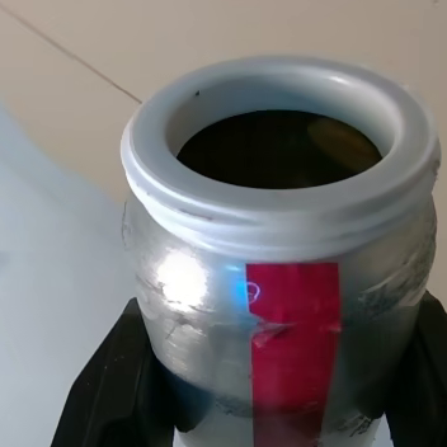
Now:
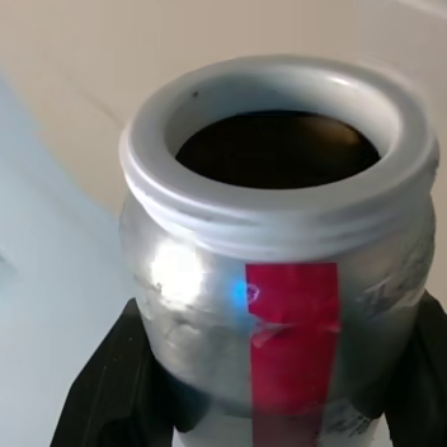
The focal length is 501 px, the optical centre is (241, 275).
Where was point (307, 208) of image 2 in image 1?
moved
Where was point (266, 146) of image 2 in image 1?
moved
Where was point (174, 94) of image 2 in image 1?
moved
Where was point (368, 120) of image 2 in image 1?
moved
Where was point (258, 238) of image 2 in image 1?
moved
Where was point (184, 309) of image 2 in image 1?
moved
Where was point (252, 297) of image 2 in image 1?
moved
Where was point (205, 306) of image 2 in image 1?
moved
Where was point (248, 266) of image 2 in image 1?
moved
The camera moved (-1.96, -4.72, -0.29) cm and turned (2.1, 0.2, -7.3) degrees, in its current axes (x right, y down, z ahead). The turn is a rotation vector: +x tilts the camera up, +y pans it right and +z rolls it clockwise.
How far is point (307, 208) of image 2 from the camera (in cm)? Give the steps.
In image 1: it moved, so can't triangulate
Depth by eye ~ 6.3 cm
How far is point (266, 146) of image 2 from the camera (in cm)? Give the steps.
In image 1: it moved, so can't triangulate
Depth by eye ~ 9.6 cm
